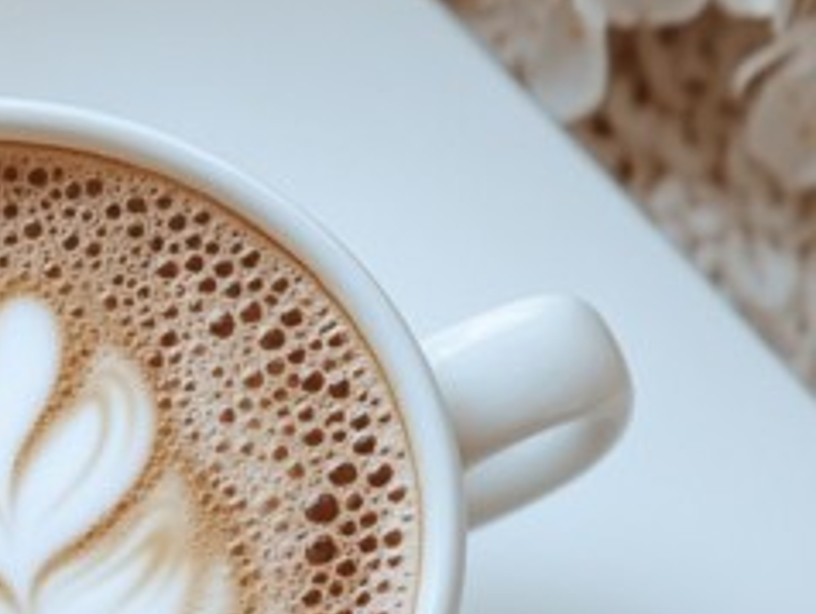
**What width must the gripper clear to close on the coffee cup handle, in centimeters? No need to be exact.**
2 cm

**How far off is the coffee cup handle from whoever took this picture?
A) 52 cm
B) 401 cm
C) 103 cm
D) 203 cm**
A

